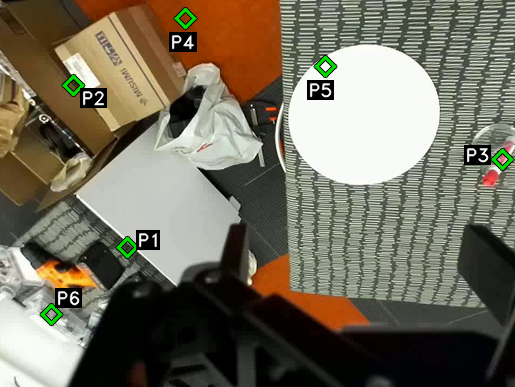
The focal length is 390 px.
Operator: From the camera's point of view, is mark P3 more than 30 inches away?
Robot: no
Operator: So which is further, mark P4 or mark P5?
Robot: mark P4
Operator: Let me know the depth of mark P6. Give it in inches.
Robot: 49.3 inches
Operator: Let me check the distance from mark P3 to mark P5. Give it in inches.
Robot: 13.0 inches
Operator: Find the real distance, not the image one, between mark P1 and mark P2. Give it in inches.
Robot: 19.7 inches
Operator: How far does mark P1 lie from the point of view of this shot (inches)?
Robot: 44.7 inches
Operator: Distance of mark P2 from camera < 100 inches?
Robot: yes
